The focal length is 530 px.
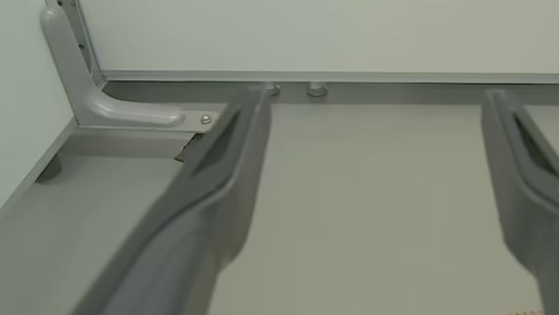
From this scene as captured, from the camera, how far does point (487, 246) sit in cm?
68.3

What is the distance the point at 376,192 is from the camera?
0.770 meters

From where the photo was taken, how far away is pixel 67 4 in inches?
32.55

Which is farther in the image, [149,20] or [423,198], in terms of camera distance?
[149,20]

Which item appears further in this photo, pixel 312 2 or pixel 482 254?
pixel 312 2

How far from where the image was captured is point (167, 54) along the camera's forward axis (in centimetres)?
88.5

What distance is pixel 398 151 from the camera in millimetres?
831

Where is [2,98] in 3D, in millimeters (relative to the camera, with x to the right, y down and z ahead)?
(-323, -72, 671)

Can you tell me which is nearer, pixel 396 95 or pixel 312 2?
pixel 312 2

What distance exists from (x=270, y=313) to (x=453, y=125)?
429 millimetres

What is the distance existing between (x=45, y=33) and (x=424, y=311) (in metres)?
0.592

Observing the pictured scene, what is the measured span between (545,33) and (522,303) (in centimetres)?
41.9

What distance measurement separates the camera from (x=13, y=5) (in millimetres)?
663

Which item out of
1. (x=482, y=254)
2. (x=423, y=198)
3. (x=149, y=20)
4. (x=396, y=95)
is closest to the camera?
(x=482, y=254)

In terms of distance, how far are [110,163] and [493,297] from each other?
0.588 metres

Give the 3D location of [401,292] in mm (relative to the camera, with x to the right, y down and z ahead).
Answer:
(148, 161, 652)

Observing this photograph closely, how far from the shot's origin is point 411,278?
663 millimetres

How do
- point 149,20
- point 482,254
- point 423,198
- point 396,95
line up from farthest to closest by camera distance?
point 396,95 > point 149,20 > point 423,198 > point 482,254

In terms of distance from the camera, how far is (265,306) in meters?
0.661

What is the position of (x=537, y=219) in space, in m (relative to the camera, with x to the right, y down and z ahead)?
(0.039, 0.010, 0.077)

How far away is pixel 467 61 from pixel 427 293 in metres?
0.387

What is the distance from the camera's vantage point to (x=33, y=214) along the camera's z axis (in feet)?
2.663

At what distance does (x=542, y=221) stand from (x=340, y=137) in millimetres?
797
